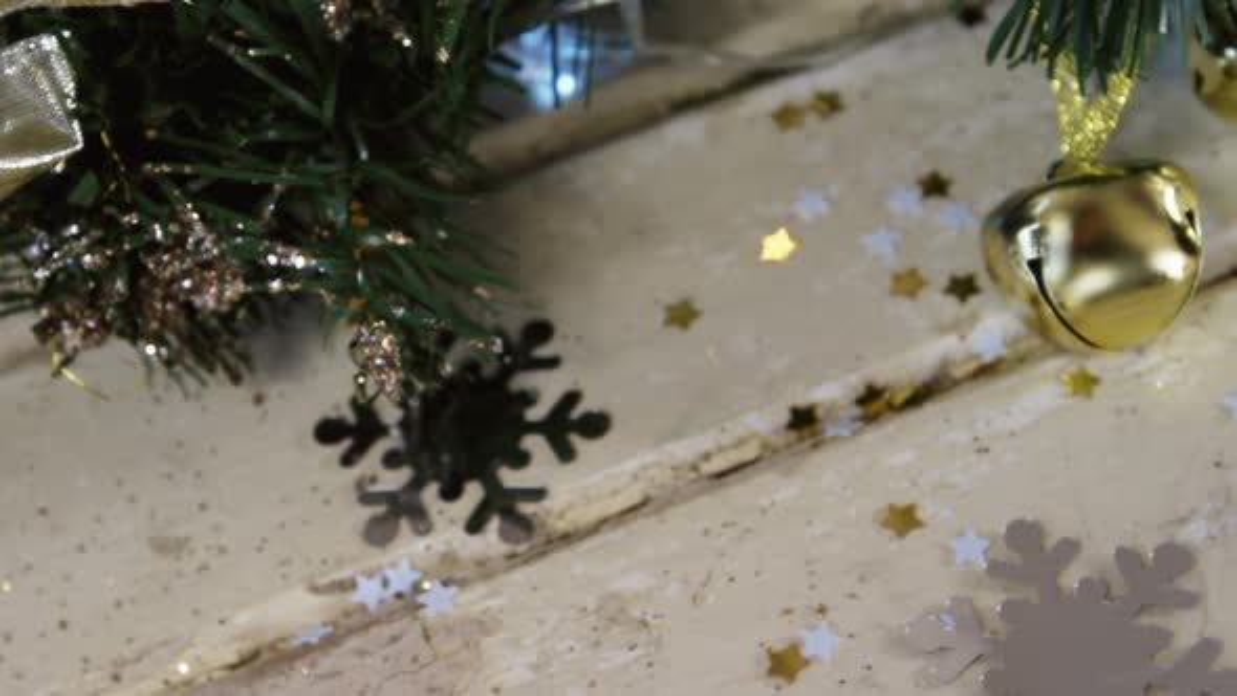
Give me the width of the gold jingle bell at x=1099, y=252, please. Tell me briefly.

About 3.9 cm.

Estimate the distance from the camera to the hanging gold string at x=1087, y=112. Tell me briefly.

Its depth is about 39.1 cm.

